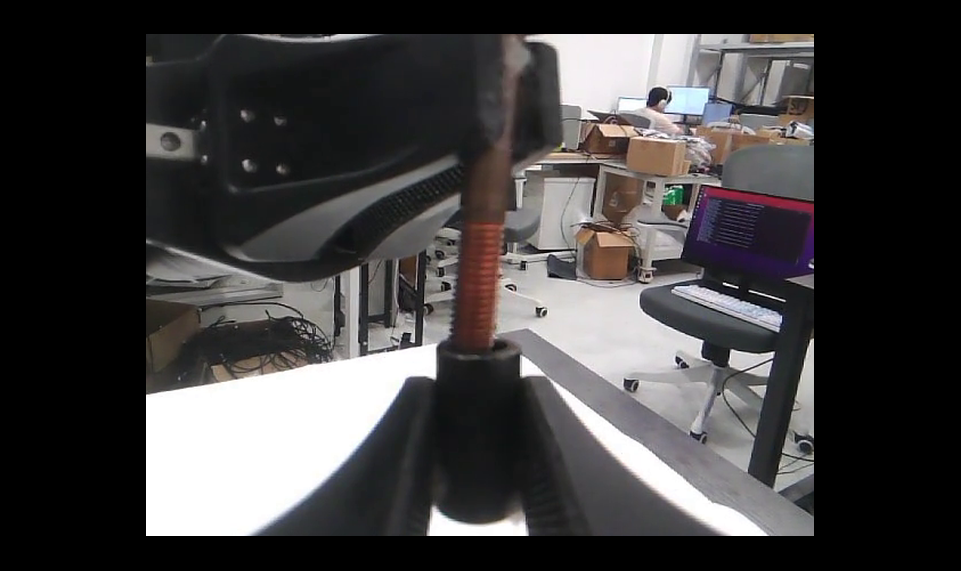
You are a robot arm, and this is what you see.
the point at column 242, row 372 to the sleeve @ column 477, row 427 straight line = 1.96 m
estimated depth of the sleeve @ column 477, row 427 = 0.11 m
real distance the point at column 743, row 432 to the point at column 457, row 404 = 2.17 m
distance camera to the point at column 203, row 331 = 2.09 m
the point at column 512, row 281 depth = 3.27 m
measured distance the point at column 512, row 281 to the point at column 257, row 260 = 3.14 m
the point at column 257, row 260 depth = 0.14 m
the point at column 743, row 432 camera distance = 2.01 m
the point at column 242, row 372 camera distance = 1.88 m
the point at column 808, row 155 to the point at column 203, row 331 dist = 2.29 m
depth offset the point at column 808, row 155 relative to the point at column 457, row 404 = 1.92 m
